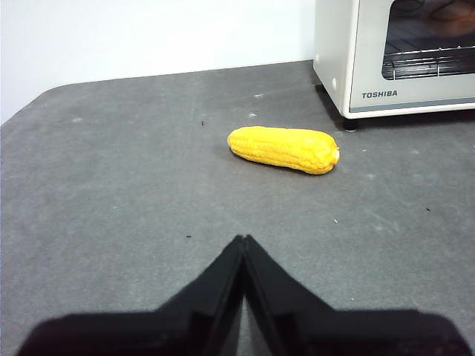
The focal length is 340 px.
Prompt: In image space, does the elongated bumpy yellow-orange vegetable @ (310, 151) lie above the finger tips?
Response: yes

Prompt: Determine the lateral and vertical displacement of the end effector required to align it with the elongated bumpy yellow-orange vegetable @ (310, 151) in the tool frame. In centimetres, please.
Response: 6.8 centimetres right and 2.3 centimetres down

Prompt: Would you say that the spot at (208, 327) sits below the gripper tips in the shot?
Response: yes

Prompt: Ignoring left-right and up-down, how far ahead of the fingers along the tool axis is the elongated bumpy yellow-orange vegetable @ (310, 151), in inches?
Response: 8.9 inches

